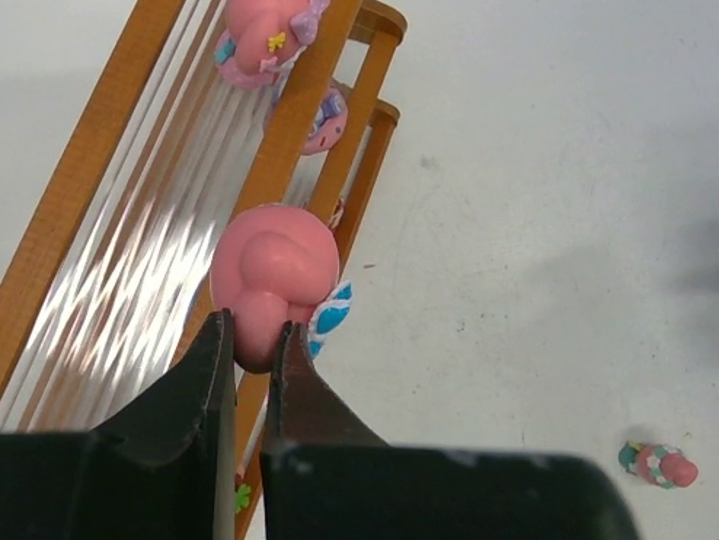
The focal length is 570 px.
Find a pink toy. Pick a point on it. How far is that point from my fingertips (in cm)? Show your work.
Where the fingertips would meet: at (257, 333), depth ≈ 14.9 cm
Pink toy: at (277, 2), depth ≈ 23.3 cm
Forward = object depth − fingertip depth = 23.3 − 14.9 = 8.4 cm
Right of the fingertips ≈ 0.5 cm
Down from the fingertips ≈ -12.6 cm
Straight-line distance = √(forward² + right² + down²) = √(8.4² + 0.5² + (-12.6)²) = 15.2 cm
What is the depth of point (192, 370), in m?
0.10
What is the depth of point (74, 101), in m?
0.58
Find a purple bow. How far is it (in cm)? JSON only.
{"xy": [303, 24], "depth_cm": 23.5}
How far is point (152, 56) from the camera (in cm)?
28.4
